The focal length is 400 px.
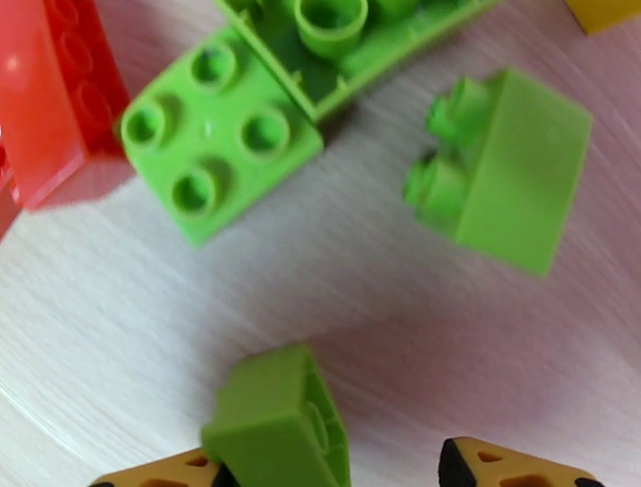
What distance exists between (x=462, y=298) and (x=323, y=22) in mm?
72

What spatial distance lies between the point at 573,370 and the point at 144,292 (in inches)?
4.89

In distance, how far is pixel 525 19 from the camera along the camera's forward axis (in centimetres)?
8.0

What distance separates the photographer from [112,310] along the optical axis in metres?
0.10

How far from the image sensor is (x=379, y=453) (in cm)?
10.1

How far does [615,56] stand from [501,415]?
0.11 metres

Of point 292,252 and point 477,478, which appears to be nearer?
point 477,478

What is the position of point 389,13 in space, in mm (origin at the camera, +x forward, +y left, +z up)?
(71, -14, 48)

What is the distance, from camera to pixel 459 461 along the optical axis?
73mm

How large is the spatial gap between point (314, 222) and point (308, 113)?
0.03m

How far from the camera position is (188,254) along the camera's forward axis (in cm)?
9.2

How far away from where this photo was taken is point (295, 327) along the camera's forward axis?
95mm

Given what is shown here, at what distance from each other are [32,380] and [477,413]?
14.4cm

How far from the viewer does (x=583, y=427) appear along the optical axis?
10.1 cm

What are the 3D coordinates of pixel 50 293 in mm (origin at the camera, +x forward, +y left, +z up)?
(94, 79, -13)

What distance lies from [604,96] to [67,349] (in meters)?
0.17

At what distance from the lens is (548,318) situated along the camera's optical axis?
0.09 m

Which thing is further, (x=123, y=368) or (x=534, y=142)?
(x=123, y=368)

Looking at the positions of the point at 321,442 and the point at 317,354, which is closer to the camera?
the point at 321,442

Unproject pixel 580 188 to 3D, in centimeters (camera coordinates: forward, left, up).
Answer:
(8.8, -6.9, 1.6)

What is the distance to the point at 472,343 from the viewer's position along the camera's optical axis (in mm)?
95
